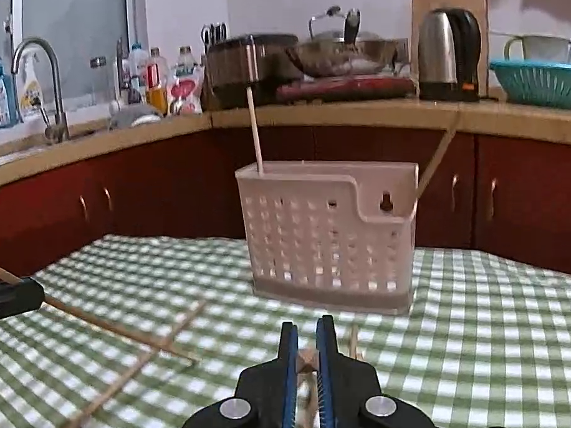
distant one of the basket at pixel x=324, y=242, the kettle at pixel x=449, y=50:
the kettle
the basket at pixel x=324, y=242 measured width:
18.1 cm
true distance the basket at pixel x=324, y=242 to the sink tap at pixel x=57, y=132:
112.3 cm
